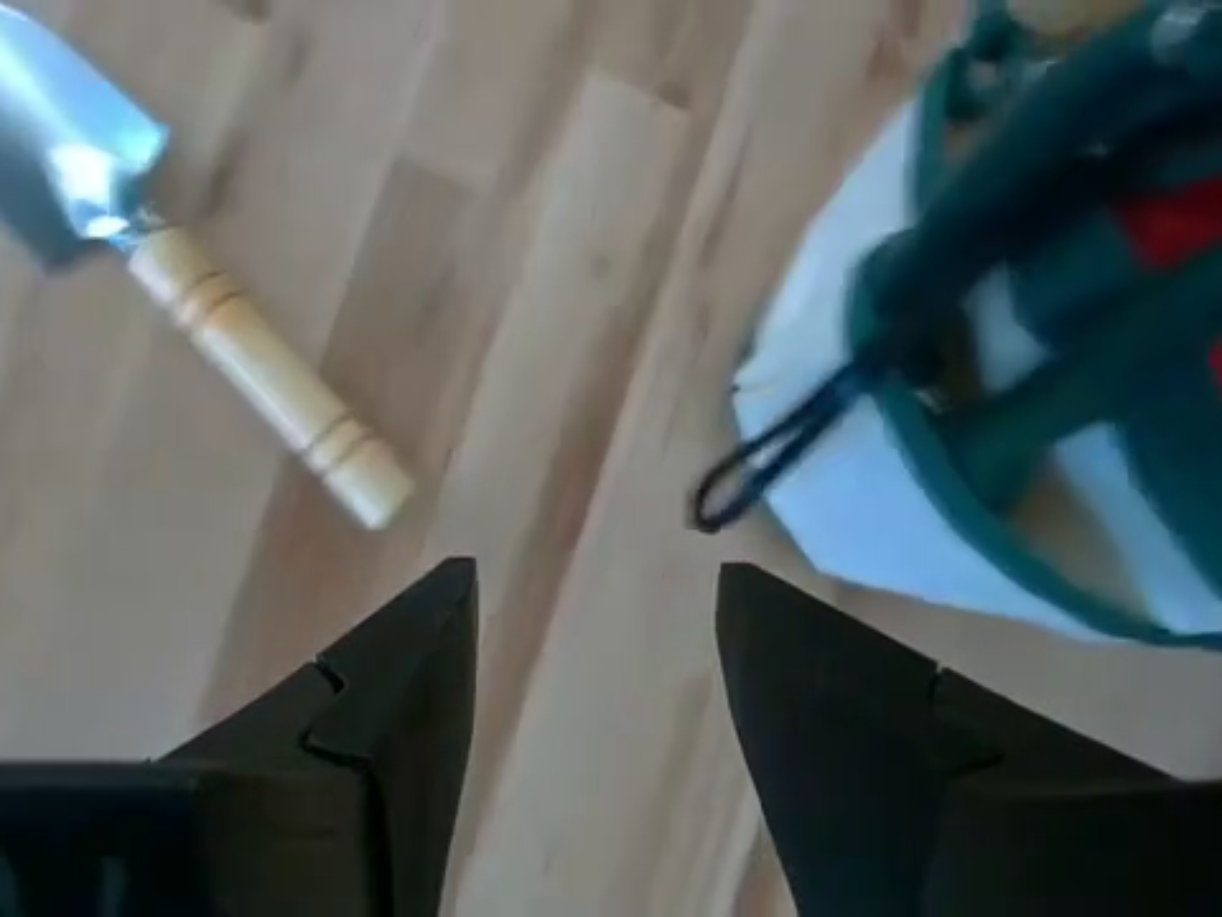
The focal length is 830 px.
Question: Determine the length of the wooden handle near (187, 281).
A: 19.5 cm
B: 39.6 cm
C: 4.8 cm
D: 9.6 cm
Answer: D

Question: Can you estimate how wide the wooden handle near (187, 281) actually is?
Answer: 1.7 cm

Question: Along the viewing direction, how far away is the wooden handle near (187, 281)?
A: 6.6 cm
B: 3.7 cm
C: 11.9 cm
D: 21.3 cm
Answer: D

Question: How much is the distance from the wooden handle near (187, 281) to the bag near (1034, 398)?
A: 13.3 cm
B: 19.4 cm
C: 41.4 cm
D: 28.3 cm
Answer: B

